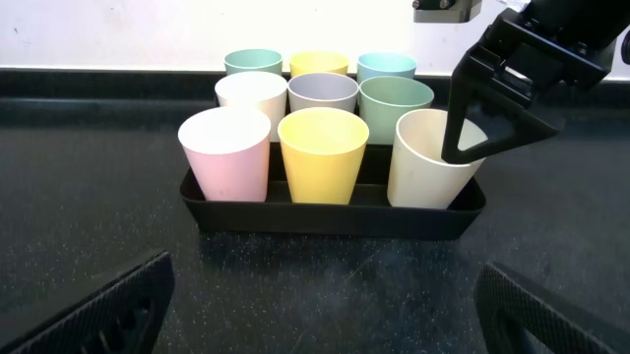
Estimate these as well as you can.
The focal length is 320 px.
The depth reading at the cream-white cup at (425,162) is 0.240 meters.
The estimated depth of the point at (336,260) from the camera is 0.265 meters.
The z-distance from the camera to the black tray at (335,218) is 0.268 meters.
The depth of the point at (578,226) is 0.298 meters.
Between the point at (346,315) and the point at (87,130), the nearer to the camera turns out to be the point at (346,315).
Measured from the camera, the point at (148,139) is 0.412 meters away.
